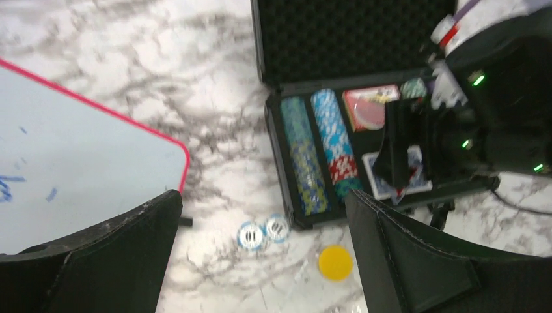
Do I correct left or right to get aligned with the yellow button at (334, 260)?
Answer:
The answer is right.
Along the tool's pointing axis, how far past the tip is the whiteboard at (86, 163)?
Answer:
Close to 4.1 in.
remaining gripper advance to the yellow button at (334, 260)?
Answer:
2.7 in along the approach axis.
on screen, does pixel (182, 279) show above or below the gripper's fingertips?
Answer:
In the photo, pixel (182, 279) is below the gripper's fingertips.
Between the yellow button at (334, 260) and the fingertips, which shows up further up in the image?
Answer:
In the image, the fingertips appear further up.
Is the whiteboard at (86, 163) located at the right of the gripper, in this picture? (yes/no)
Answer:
no
